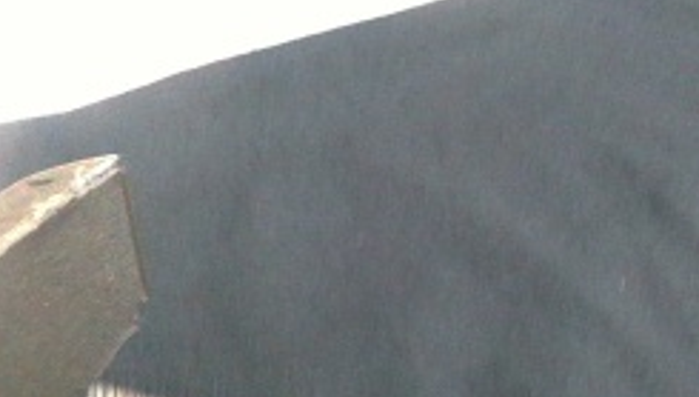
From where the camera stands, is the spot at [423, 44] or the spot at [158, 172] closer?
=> The spot at [158, 172], it seems.
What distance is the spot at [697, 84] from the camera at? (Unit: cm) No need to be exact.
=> 30 centimeters or so.
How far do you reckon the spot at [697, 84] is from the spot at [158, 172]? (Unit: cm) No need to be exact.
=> It comes to 26 centimeters.
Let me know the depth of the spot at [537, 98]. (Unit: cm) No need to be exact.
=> It's roughly 28 centimeters from the lens.
